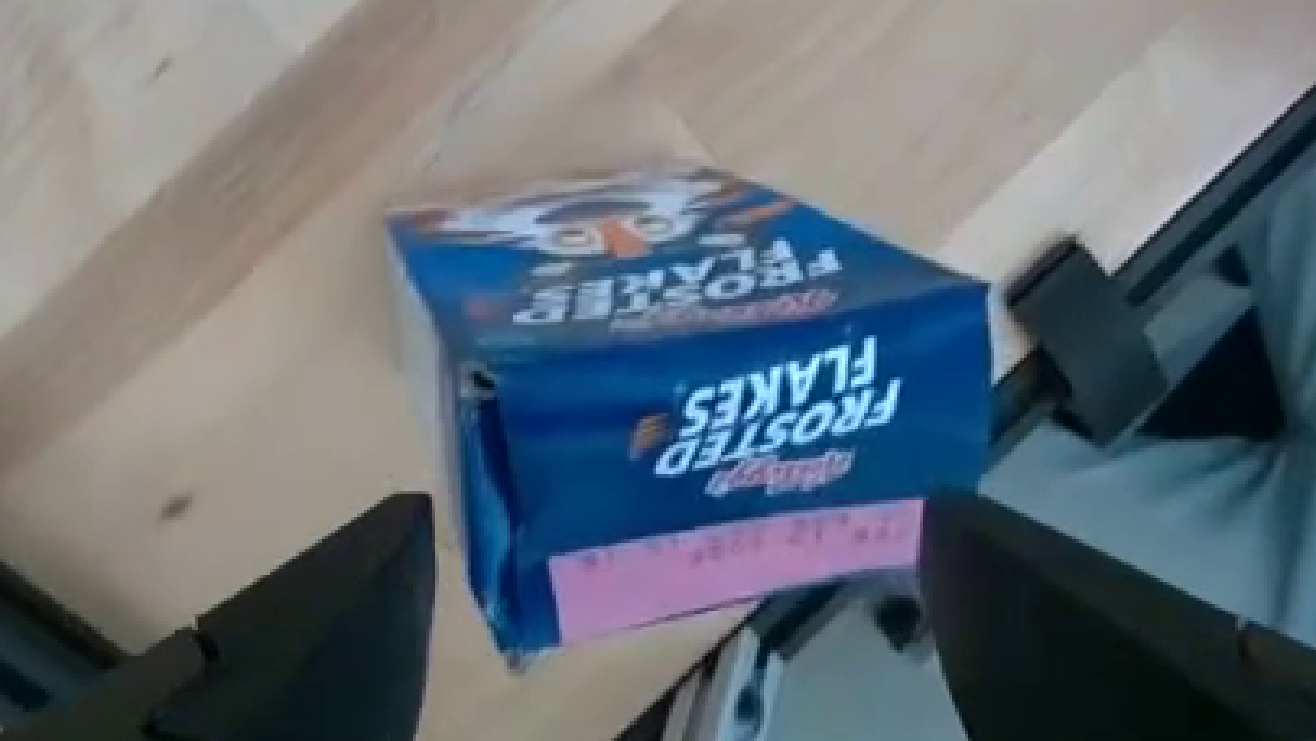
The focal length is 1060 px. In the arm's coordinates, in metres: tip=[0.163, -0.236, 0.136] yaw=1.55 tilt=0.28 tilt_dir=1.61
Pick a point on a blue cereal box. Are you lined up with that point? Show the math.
Blue cereal box: pixel (706, 362)
Spot straight below the gripper: (621, 459)
Offset right in the image: about 0.011 m
Offset up in the image: about 0.011 m
Image right, in the arm's axes = (cos(yaw), sin(yaw)) = (cos(1.55), sin(1.55)) = (0.021, 1.000)
Image up, in the arm's axes = (-sin(yaw), cos(yaw)) = (-1.000, 0.021)
Move = offset right * image right + offset up * image up = 0.011 * (0.021, 1.000) + 0.011 * (-1.000, 0.021) = (-0.011, 0.011) m
Goal = tip + move = (0.163, -0.236) + (-0.011, 0.011) = (0.152, -0.225) m
Distance to move = sqrt((-0.011)^2 + 0.011^2) = 0.016 m
Lined up (within 0.02 m)? 0.016 < 0.02, so yes
